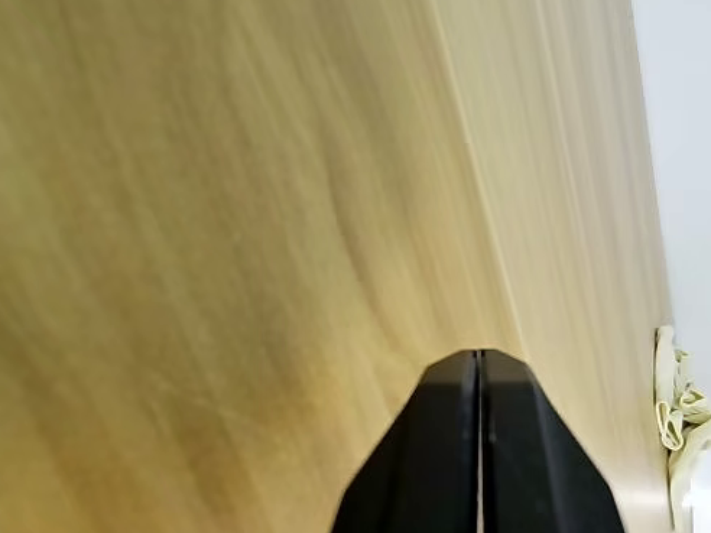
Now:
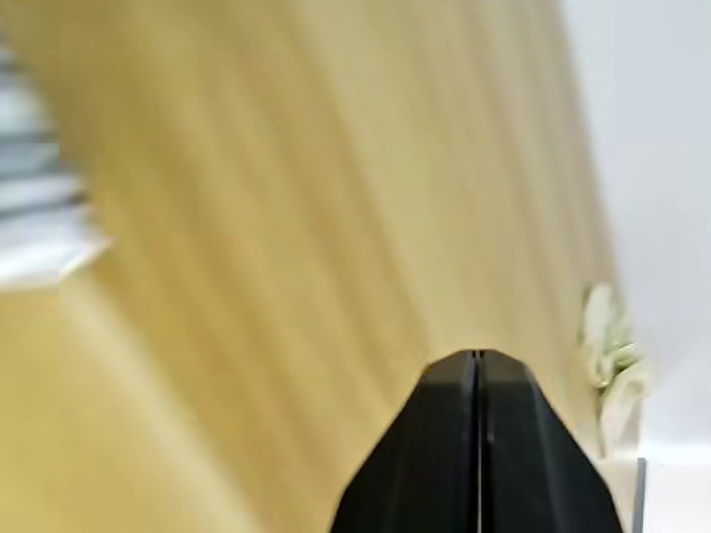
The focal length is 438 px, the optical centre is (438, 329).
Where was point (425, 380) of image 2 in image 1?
on the gripper
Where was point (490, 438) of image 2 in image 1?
on the gripper
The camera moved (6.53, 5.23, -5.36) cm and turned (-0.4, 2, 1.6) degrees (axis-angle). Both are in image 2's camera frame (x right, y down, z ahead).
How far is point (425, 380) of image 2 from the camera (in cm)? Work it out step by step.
In image 1: it moves with the camera, so can't triangulate
Estimated depth ≈ 7.9 cm
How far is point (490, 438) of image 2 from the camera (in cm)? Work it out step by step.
In image 1: it moves with the camera, so can't triangulate
Estimated depth ≈ 6.5 cm
